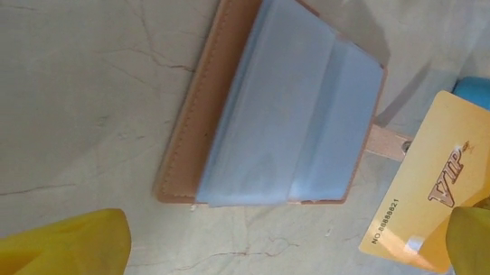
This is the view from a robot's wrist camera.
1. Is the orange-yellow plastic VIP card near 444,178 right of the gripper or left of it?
From what I can see, right.
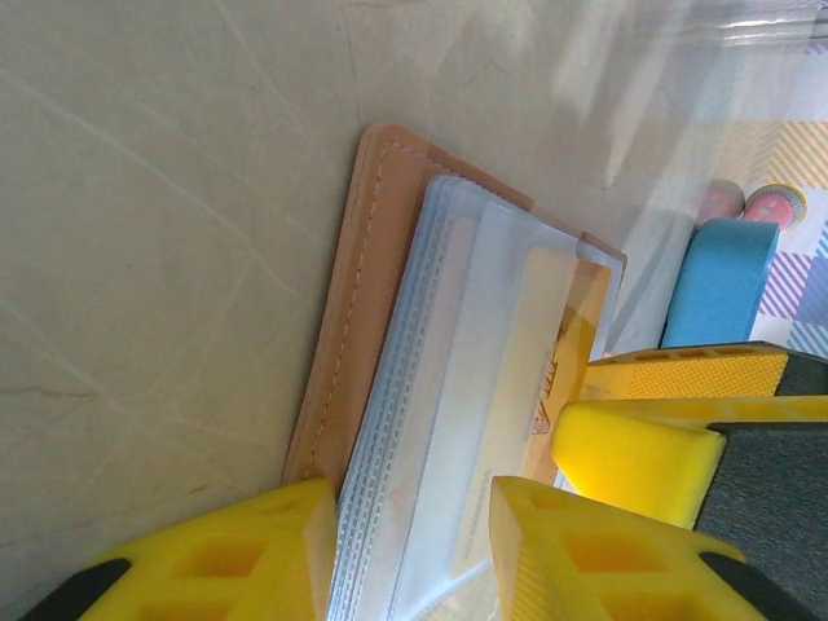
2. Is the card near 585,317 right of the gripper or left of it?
From what I can see, right.
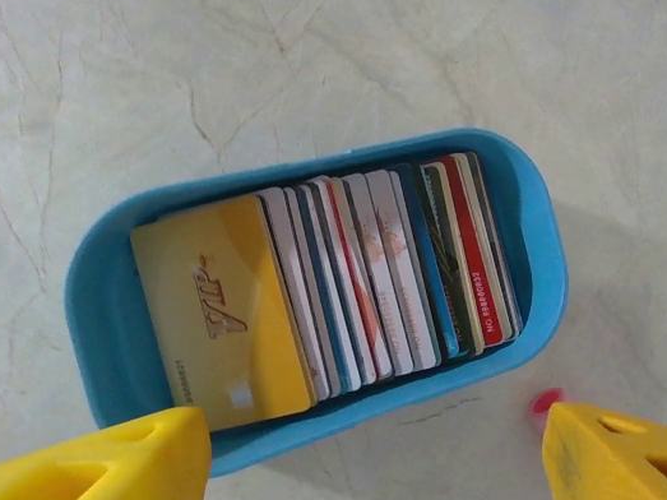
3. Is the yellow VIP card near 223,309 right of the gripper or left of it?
From what I can see, left.
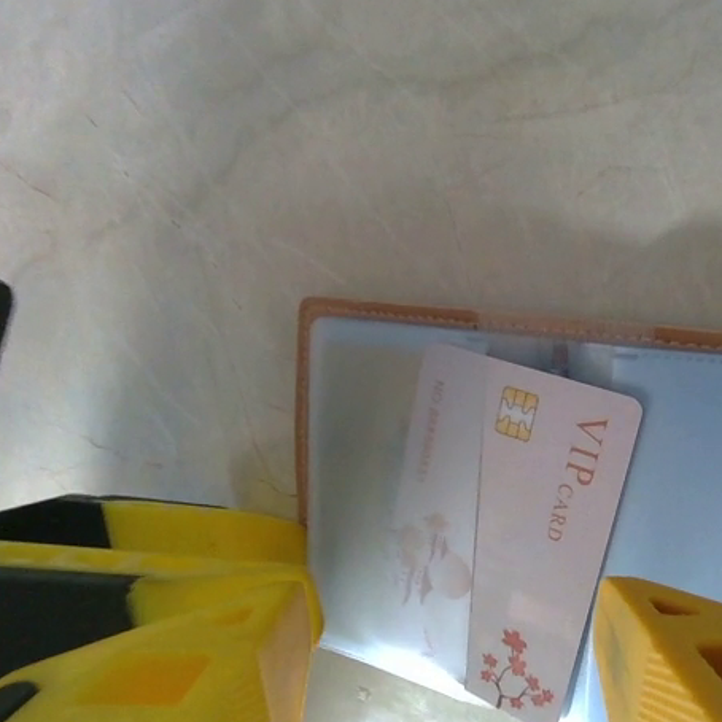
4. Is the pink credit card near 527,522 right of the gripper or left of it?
From what I can see, right.
